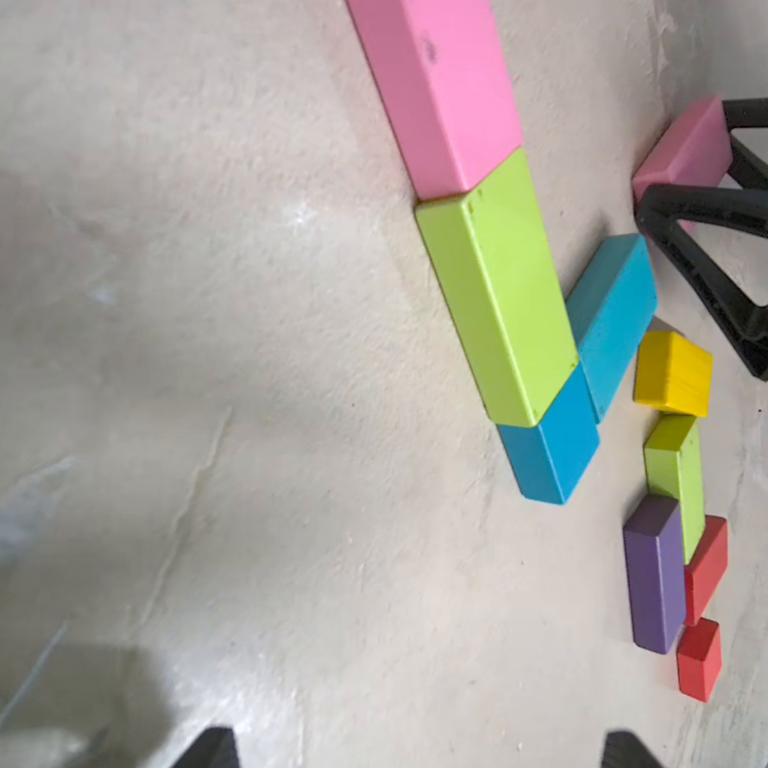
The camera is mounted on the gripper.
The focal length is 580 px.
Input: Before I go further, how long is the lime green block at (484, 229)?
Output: I'd say 5.7 centimetres.
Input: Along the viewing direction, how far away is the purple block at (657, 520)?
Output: 24.1 centimetres from the camera.
